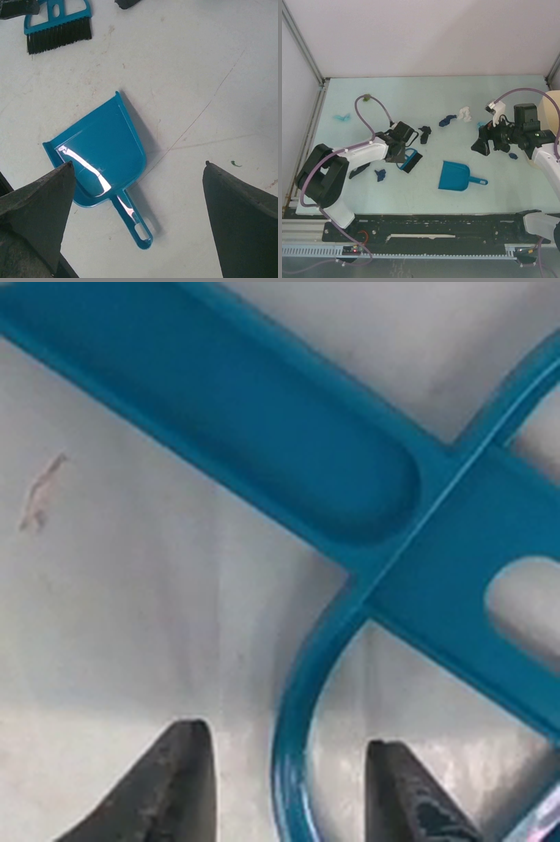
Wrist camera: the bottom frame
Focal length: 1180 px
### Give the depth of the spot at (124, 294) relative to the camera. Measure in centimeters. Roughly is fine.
14 cm, roughly.

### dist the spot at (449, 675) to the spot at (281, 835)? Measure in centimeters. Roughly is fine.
approx 3 cm

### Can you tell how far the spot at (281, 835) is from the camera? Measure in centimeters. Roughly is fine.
Its depth is about 16 cm.

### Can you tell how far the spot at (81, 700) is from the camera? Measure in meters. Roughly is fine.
Estimated at 0.16 m.

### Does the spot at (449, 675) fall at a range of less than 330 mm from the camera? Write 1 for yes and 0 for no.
1

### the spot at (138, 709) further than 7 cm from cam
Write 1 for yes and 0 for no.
1

